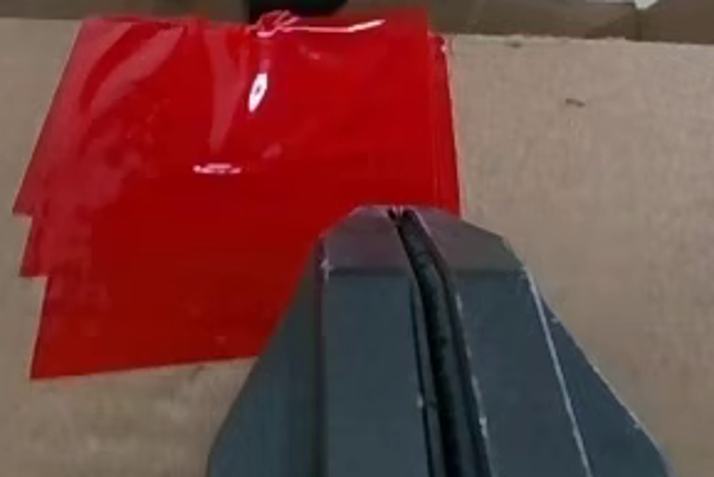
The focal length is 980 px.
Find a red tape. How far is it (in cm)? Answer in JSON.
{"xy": [206, 147], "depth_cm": 11.9}
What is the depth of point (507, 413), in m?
0.064
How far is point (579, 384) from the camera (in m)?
0.069
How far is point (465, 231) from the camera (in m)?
0.095
